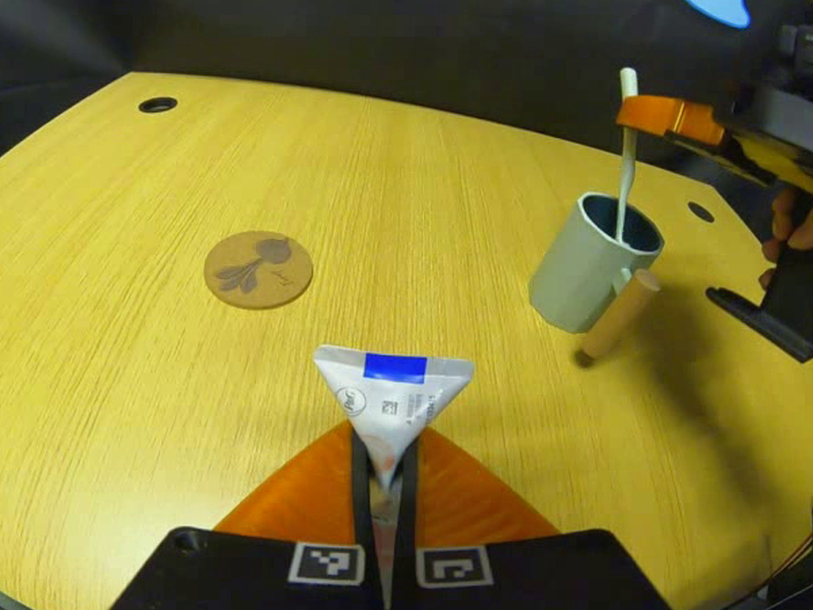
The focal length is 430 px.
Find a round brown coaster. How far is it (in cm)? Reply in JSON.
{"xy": [258, 270], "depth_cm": 31.5}
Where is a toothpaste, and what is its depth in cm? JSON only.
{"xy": [393, 399], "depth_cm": 12.7}
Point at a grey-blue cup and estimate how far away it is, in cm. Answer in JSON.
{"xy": [590, 262], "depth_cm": 28.0}
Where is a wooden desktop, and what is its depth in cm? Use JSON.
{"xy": [68, 365], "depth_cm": 21.8}
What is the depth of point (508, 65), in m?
0.574
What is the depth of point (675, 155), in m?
0.647
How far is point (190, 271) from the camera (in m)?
0.304
